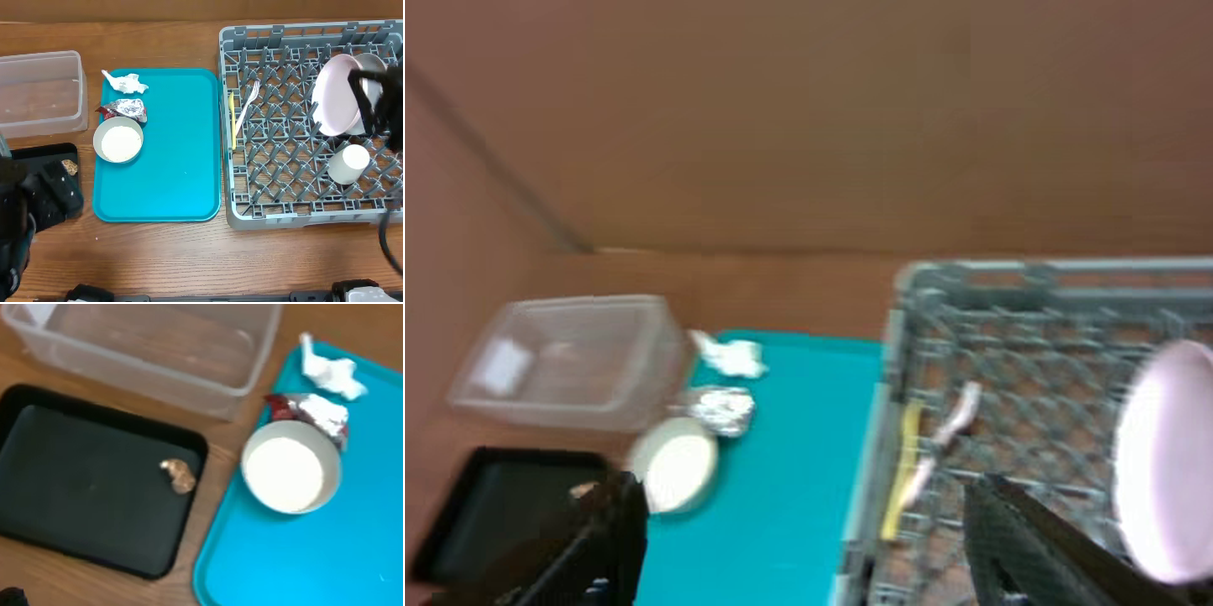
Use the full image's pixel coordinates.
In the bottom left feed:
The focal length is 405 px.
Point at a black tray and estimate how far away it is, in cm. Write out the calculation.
Location: (73, 480)
Endpoints: (54, 550), (98, 406)
Apparent size = sqrt((98 - 54)^2 + (550 - 406)^2) = 151 px
Physical size ≈ 18.8 cm
Distance = focal length * physical size / apparent size = 405 * 18.8 / 151 = 50.4 cm
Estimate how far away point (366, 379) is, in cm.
59.1
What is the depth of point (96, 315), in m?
0.594
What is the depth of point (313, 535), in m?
0.505
